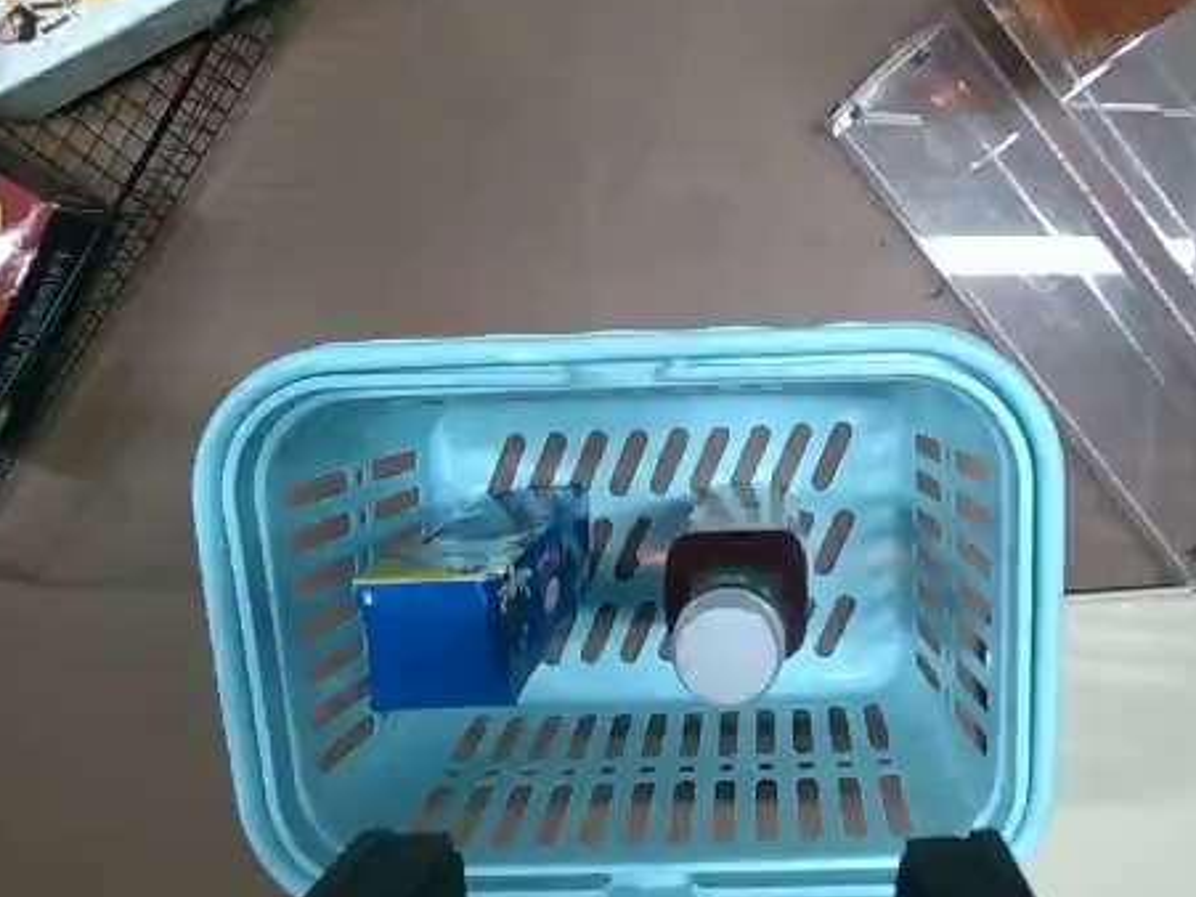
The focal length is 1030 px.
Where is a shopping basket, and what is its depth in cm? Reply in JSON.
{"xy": [658, 893], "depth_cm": 41.5}
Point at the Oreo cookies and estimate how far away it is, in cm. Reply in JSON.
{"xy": [454, 627], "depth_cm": 38.4}
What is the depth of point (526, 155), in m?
0.523
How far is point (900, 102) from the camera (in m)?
0.514
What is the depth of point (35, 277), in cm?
48.6
